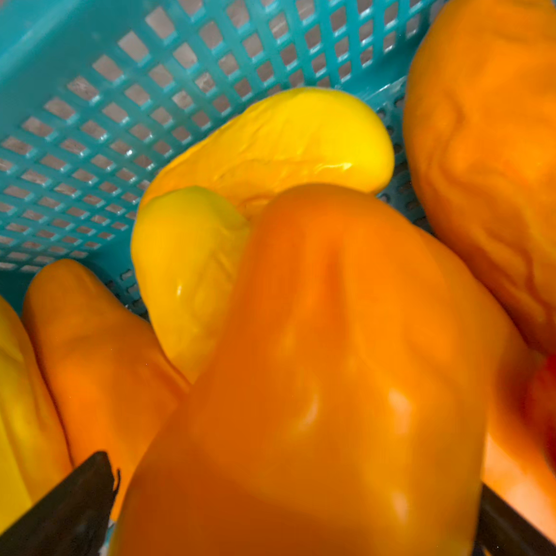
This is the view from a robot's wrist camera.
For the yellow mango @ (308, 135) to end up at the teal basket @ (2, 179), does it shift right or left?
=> Left
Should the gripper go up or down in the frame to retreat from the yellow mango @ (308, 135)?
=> Down
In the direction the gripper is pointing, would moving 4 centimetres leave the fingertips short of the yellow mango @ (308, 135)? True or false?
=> True
